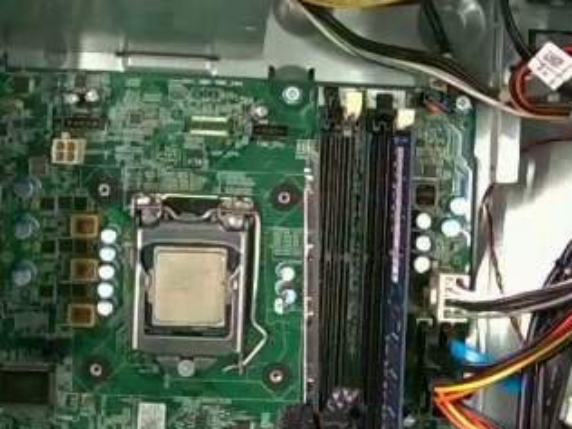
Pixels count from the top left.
What's the distance to the surface at x=473, y=306 from the camera position?
(A) 14.8 centimetres
(B) 27.8 centimetres
Answer:
(B) 27.8 centimetres
What's the distance to the surface at x=31, y=305 from the camera position?
(A) 30.1 centimetres
(B) 60.4 centimetres
Answer:
(A) 30.1 centimetres
What's the distance to the surface at x=455, y=28 from the camera position?
(A) 31.4 centimetres
(B) 55.9 centimetres
Answer:
(A) 31.4 centimetres
